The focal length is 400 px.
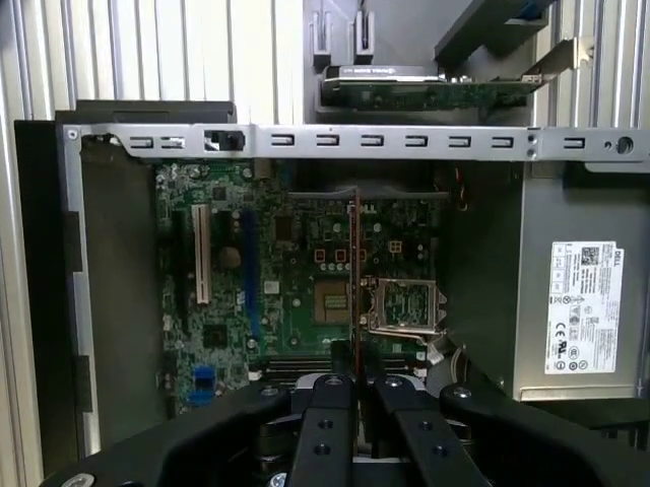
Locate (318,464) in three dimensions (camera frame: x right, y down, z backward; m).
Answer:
(-0.001, 0.040, -0.073)

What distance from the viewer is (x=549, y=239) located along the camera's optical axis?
22.3 centimetres

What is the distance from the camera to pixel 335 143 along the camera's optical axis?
19.8 centimetres

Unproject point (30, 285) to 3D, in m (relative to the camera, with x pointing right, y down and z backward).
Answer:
(-0.150, 0.019, -0.202)

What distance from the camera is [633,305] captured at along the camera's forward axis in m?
0.230

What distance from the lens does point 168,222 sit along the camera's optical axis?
0.354 metres

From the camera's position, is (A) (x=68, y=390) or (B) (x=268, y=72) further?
(B) (x=268, y=72)

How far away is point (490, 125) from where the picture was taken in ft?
1.197

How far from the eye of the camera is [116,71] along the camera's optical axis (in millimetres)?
347

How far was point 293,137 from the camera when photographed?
197 mm

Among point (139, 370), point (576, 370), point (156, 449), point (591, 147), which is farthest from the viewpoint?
point (139, 370)

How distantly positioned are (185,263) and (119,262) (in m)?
0.067

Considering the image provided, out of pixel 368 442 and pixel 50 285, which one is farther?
pixel 50 285

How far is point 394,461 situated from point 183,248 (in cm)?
30.7

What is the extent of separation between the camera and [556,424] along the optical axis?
8.9cm

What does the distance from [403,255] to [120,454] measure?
1.013 feet

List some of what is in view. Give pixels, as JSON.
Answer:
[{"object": "ram", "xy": [354, 264]}]

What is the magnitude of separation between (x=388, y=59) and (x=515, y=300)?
235mm
